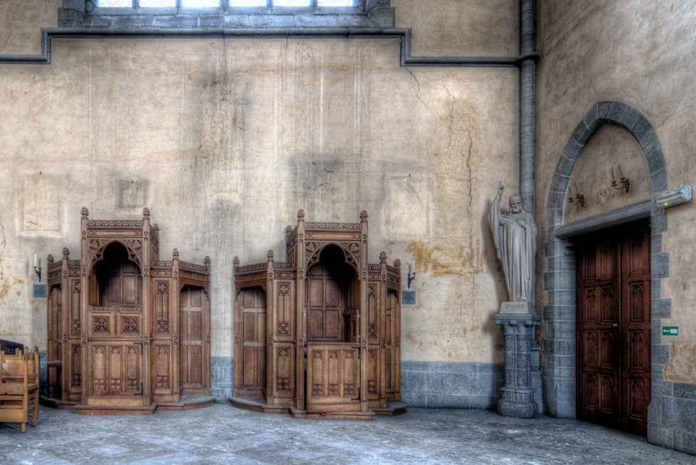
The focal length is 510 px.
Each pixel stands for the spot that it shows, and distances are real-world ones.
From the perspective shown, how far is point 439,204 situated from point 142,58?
21.6 ft

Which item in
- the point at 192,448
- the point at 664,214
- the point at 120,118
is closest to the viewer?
the point at 192,448

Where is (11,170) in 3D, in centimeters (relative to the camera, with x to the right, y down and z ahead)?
(-679, -130, 908)

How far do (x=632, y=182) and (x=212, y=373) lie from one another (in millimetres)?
7184

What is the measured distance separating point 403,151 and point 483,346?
406 cm

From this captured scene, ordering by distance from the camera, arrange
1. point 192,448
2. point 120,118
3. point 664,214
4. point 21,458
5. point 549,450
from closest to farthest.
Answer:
1. point 21,458
2. point 192,448
3. point 549,450
4. point 664,214
5. point 120,118

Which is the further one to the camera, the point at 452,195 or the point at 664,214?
the point at 452,195

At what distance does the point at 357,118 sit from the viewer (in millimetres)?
11012

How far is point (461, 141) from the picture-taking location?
1128 centimetres

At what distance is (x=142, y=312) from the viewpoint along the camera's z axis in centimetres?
789

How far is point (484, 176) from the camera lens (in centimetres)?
1119

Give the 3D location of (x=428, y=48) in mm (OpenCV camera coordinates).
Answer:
(1197, -3428, 11572)

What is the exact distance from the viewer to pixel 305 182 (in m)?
10.5

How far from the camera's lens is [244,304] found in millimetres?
9699

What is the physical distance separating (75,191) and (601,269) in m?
9.42

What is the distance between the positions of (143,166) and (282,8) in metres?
4.50

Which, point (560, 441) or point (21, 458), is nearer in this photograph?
point (21, 458)

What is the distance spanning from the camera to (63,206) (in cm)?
921

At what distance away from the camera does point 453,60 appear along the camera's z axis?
1147cm

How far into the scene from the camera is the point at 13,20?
9735 millimetres

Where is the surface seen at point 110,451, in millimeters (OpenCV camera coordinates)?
(-2685, 2456, 4941)

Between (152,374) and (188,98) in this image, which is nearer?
(152,374)

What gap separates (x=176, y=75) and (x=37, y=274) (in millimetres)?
4879
